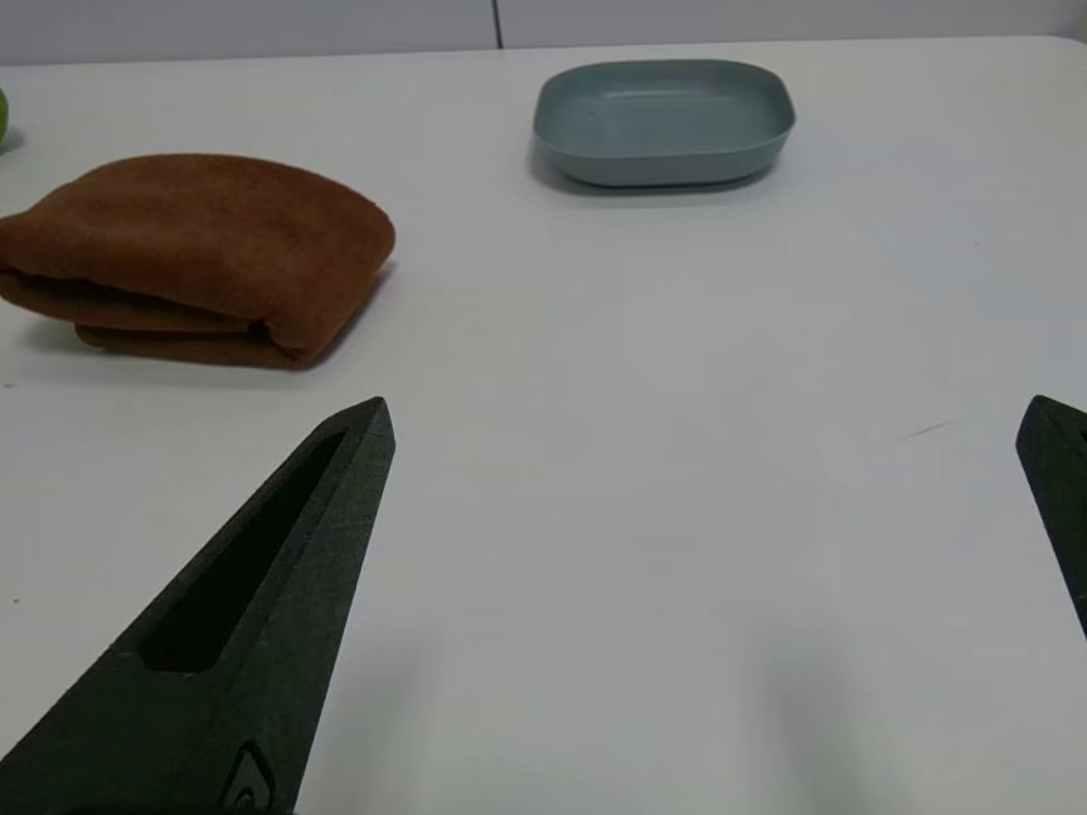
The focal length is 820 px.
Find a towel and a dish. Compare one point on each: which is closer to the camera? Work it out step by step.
Towel: pixel (185, 252), depth ≈ 28.5 cm
Dish: pixel (664, 120), depth ≈ 46.7 cm
Depths: 28.5 < 46.7
Closer to the camera: towel
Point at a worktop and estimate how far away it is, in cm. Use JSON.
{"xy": [702, 543], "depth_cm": 24.3}
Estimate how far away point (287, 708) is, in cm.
8.3
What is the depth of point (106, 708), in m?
0.068
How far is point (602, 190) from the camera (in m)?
0.411
